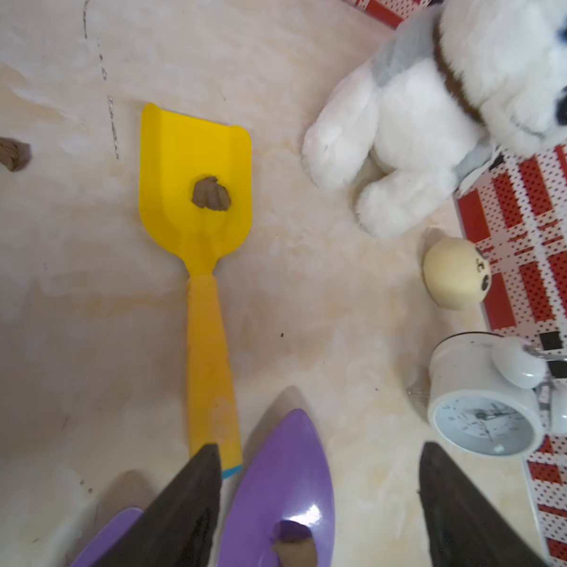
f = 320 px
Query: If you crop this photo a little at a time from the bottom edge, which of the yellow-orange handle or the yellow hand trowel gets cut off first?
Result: the yellow-orange handle
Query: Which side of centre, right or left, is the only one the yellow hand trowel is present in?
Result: left
